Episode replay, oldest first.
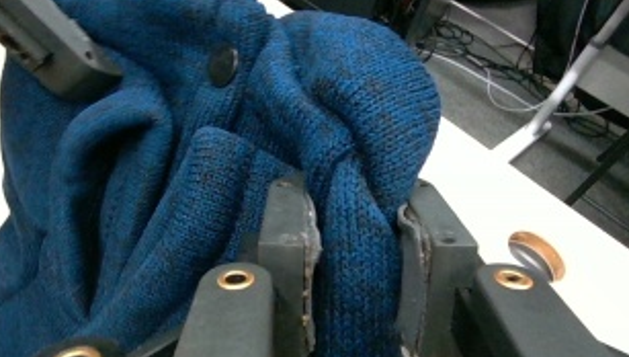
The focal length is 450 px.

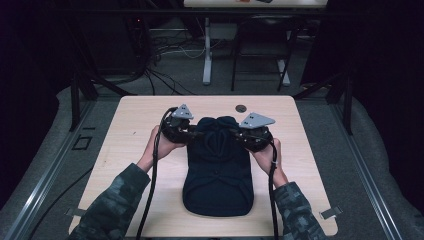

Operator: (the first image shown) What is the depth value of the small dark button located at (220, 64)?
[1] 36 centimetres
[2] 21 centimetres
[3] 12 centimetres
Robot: [3] 12 centimetres
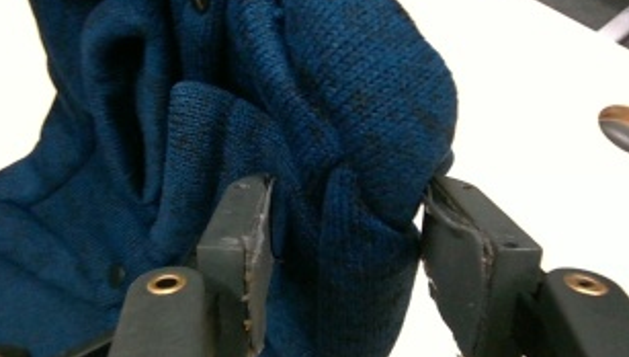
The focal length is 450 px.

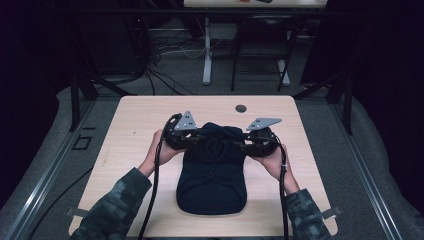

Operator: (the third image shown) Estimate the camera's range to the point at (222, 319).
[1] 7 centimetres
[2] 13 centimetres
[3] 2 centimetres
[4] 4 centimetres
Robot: [1] 7 centimetres
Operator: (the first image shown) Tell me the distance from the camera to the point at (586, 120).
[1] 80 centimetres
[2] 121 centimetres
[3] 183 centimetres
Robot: [3] 183 centimetres
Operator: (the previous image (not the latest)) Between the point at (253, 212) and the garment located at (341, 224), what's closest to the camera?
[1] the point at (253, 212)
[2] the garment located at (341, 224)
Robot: [1] the point at (253, 212)
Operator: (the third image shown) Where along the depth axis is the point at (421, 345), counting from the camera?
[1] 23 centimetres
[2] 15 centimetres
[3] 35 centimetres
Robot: [1] 23 centimetres
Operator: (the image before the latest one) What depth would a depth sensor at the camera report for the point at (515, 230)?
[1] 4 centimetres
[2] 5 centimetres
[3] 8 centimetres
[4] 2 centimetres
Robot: [3] 8 centimetres
